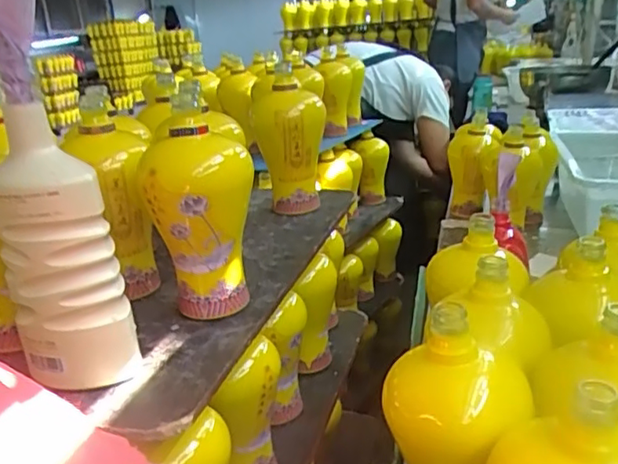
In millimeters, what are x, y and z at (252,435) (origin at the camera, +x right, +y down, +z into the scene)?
(-61, 218, 646)

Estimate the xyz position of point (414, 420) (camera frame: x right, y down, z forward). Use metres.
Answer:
(0.078, 0.139, 0.443)

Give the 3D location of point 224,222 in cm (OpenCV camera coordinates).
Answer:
(-7.7, -0.8, 55.3)

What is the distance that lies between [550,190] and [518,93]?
93.4 centimetres

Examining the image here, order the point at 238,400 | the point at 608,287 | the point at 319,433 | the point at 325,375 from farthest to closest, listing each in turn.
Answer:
1. the point at 325,375
2. the point at 319,433
3. the point at 238,400
4. the point at 608,287

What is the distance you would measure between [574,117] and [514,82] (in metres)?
0.735

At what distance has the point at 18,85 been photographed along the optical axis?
1.367 ft

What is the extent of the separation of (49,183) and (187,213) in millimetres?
130

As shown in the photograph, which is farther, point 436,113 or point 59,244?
point 436,113

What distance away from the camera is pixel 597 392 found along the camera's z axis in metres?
0.347

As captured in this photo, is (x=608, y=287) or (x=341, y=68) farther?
(x=341, y=68)

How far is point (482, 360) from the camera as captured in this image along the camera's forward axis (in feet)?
1.463

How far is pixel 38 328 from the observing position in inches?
18.17

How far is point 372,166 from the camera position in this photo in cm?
150.4

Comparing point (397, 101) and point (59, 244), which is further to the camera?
point (397, 101)

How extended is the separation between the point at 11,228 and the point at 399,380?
0.310 meters

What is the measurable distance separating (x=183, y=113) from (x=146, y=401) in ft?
0.791

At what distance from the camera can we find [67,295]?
449 mm

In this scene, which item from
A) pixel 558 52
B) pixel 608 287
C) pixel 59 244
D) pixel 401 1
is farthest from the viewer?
pixel 558 52

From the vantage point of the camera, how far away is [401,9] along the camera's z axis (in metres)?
2.241

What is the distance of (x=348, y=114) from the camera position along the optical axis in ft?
4.731

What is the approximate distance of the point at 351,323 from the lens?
104.1 centimetres

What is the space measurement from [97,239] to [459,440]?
0.298m
